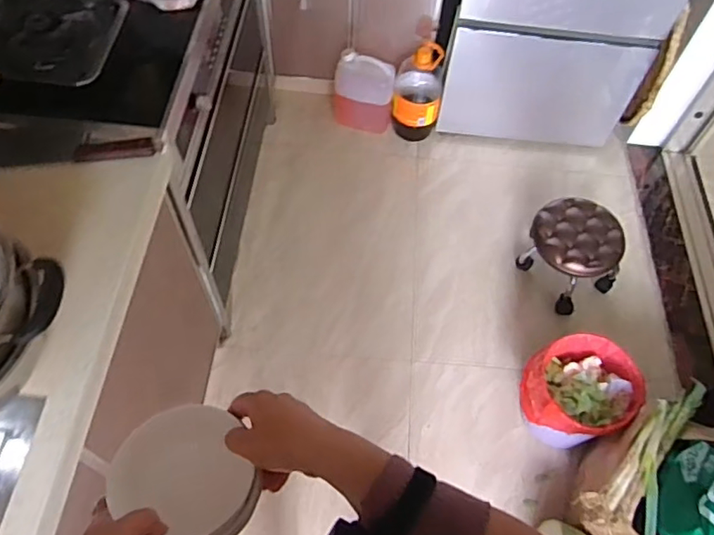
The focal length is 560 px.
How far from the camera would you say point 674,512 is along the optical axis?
39.35 inches

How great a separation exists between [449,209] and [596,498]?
0.976 m

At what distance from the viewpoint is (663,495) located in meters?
1.060

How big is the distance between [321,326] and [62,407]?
924 mm

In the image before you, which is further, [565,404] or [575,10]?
[575,10]

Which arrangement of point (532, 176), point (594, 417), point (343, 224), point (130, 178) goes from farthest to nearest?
point (532, 176) → point (343, 224) → point (594, 417) → point (130, 178)

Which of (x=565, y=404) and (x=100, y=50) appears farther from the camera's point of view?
(x=565, y=404)

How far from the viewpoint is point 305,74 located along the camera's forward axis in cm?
190.7

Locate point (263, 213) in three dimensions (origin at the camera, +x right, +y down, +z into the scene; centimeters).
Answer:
(-28.7, -16.6, 175.4)

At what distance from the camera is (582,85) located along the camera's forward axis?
76.96 inches

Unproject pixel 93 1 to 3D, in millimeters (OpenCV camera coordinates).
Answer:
(-479, -485, 1060)

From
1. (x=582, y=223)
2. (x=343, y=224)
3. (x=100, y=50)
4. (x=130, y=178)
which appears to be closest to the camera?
(x=130, y=178)

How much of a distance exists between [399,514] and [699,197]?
1780mm

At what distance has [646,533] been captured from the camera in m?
1.039

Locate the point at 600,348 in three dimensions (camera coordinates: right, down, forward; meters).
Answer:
(0.597, 0.199, 1.339)

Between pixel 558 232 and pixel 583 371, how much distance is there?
0.419 metres

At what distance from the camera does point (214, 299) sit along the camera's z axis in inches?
53.87

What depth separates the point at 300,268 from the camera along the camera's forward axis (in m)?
1.682

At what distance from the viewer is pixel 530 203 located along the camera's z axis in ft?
6.292

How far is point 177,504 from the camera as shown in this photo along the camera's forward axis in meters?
0.508

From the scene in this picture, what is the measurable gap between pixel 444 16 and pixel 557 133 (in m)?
0.599

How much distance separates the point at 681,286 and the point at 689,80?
0.663 metres

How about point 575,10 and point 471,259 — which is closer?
point 471,259
